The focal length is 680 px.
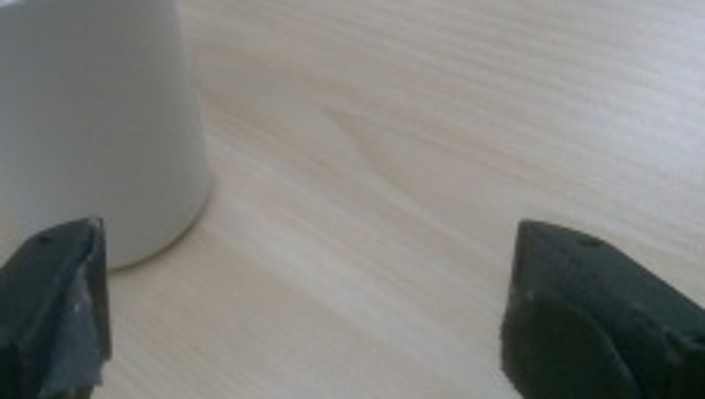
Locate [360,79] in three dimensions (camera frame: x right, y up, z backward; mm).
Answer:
(2, 46, -266)

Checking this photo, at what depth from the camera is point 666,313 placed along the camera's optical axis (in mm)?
78

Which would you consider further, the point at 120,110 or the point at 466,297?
the point at 466,297

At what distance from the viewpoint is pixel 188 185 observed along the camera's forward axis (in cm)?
20.4

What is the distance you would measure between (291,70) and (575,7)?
11.7cm

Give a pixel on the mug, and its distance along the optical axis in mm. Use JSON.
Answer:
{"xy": [54, 79], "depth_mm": 149}

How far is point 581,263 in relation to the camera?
8.8 cm

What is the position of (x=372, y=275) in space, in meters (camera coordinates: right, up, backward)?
(0.005, -0.022, -0.202)

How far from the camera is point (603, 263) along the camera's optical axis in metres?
0.09

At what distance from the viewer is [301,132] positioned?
0.808 ft

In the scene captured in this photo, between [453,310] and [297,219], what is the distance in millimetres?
57

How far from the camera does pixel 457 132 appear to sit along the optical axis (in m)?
0.24

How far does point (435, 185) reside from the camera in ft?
0.74

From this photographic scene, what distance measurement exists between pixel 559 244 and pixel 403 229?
121 millimetres

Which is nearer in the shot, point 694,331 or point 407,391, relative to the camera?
point 694,331

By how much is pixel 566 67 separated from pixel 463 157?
0.06 meters

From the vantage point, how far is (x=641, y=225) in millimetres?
212

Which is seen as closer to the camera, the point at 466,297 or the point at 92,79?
the point at 92,79
